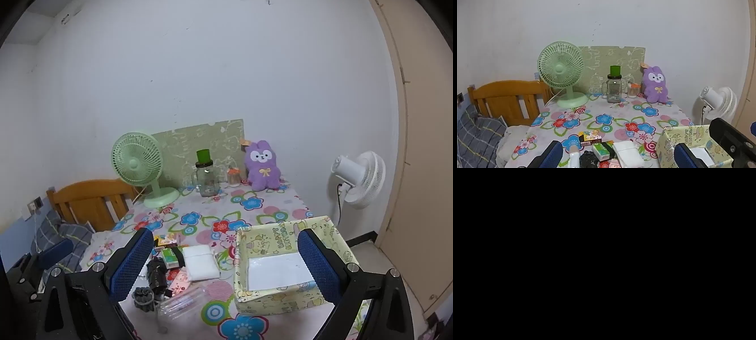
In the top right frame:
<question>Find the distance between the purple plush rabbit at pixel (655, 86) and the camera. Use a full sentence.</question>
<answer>In camera coordinates, the purple plush rabbit at pixel (655, 86) has a depth of 694 millimeters.</answer>
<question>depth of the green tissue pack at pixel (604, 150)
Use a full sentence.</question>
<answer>In this image, the depth of the green tissue pack at pixel (604, 150) is roughly 348 millimeters.</answer>
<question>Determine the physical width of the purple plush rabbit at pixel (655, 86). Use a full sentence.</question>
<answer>The real-world width of the purple plush rabbit at pixel (655, 86) is close to 126 millimeters.</answer>
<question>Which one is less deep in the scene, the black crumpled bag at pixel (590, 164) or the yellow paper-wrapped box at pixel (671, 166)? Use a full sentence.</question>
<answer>Comparing the black crumpled bag at pixel (590, 164) and the yellow paper-wrapped box at pixel (671, 166), the smaller distance from the camera belongs to the yellow paper-wrapped box.</answer>
